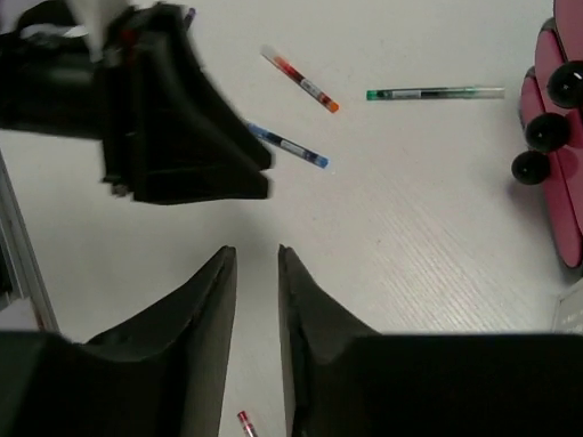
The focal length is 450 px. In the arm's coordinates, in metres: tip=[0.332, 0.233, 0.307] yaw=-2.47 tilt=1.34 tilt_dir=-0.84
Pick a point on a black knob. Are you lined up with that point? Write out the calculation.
Black knob: at (576, 81)
Spot straight below the gripper: (353, 360)
Error right in the image ≈ 0.168 m
Error up in the image ≈ 0.141 m
Image right, in the arm's axes = (cos(yaw), sin(yaw)) = (cos(-2.47), sin(-2.47)) = (-0.783, -0.622)
Image up, in the arm's axes = (-sin(yaw), cos(yaw)) = (0.622, -0.783)
Move = error right · image right + error up · image up = 0.168 · (-0.783, -0.622) + 0.141 · (0.622, -0.783) = (-0.044, -0.215) m
Target = tip + move = (0.332, 0.233) + (-0.044, -0.215) = (0.288, 0.018) m
Distance to move = √((-0.044)² + (-0.215)²) = 0.219 m
Lined up (within 0.02 m)? 0.219 ≥ 0.02, so no
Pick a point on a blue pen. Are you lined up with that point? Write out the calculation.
Blue pen: at (307, 154)
Spot straight below the gripper: (353, 360)
Error right in the image ≈ -0.033 m
Error up in the image ≈ 0.215 m
Image right, in the arm's axes = (cos(yaw), sin(yaw)) = (cos(-2.47), sin(-2.47)) = (-0.783, -0.622)
Image up, in the arm's axes = (-sin(yaw), cos(yaw)) = (0.622, -0.783)
Move = error right · image right + error up · image up = -0.033 · (-0.783, -0.622) + 0.215 · (0.622, -0.783) = (0.160, -0.148) m
Target = tip + move = (0.332, 0.233) + (0.160, -0.148) = (0.492, 0.085) m
Distance to move = √(0.160² + (-0.148)²) = 0.218 m
Lined up (within 0.02 m)? 0.218 ≥ 0.02, so no
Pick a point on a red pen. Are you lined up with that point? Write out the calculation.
Red pen: at (247, 423)
Spot straight below the gripper: (353, 360)
Error right in the image ≈ -0.100 m
Error up in the image ≈ -0.052 m
Image right, in the arm's axes = (cos(yaw), sin(yaw)) = (cos(-2.47), sin(-2.47)) = (-0.783, -0.622)
Image up, in the arm's axes = (-sin(yaw), cos(yaw)) = (0.622, -0.783)
Move = error right · image right + error up · image up = -0.100 · (-0.783, -0.622) + (-0.052) · (0.622, -0.783) = (0.046, 0.103) m
Target = tip + move = (0.332, 0.233) + (0.046, 0.103) = (0.378, 0.336) m
Distance to move = √(0.046² + 0.103²) = 0.113 m
Lined up (within 0.02 m)? 0.113 ≥ 0.02, so no
